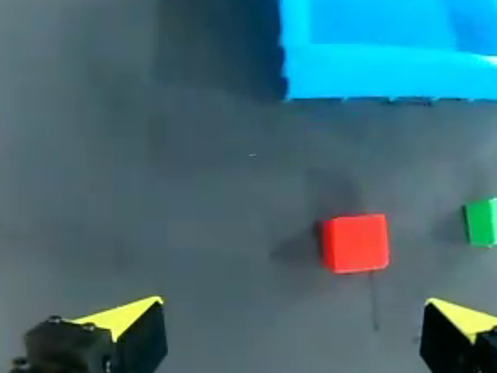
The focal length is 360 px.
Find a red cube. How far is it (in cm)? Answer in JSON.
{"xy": [353, 241], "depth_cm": 19.0}
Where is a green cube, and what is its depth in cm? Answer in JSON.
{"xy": [492, 221], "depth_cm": 20.2}
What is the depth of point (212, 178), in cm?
21.4
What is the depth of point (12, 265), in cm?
18.2
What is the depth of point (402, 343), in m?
0.207
